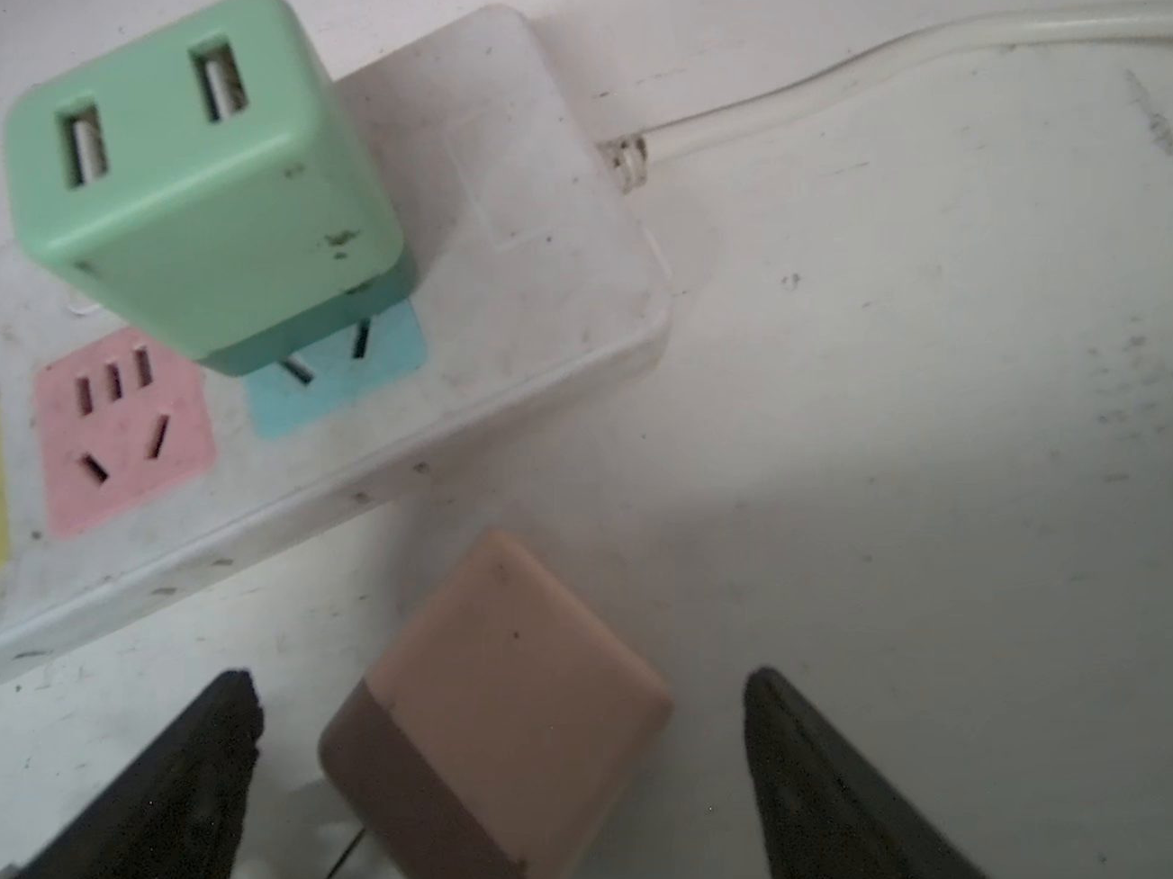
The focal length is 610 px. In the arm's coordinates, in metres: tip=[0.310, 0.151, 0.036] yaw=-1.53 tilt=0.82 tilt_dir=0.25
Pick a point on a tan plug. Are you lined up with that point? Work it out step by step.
Tan plug: at (527, 643)
Spot straight below the gripper: (496, 696)
Gap right in the image ~ 0.005 m
Gap up in the image ~ 0.007 m
Image right, in the arm's axes = (cos(yaw), sin(yaw)) = (cos(-1.53), sin(-1.53)) = (0.041, -0.999)
Image up, in the arm's axes = (-sin(yaw), cos(yaw)) = (0.999, 0.041)
Move = gap right * image right + gap up * image up = 0.005 * (0.041, -0.999) + 0.007 * (0.999, 0.041) = (0.007, -0.005) m
New position = tip + move = (0.310, 0.151) + (0.007, -0.005) = (0.317, 0.146) m
Length of the move = sqrt(0.007**2 + (-0.005)**2) = 0.009 m
Lined up (within 0.02 m)? 0.009 < 0.02, so yes
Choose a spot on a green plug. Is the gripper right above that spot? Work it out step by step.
Green plug: at (198, 180)
Spot straight below the gripper: (496, 696)
Gap right in the image ~ -0.024 m
Gap up in the image ~ 0.058 m
Image right, in the arm's axes = (cos(yaw), sin(yaw)) = (cos(-1.53), sin(-1.53)) = (0.041, -0.999)
Image up, in the arm's axes = (-sin(yaw), cos(yaw)) = (0.999, 0.041)
Move = gap right * image right + gap up * image up = -0.024 * (0.041, -0.999) + 0.058 * (0.999, 0.041) = (0.057, 0.026) m
New position = tip + move = (0.310, 0.151) + (0.057, 0.026) = (0.367, 0.177) m
Length of the move = sqrt(0.057**2 + 0.026**2) = 0.063 m
Lined up (within 0.02 m)? 0.063 >= 0.02, so no
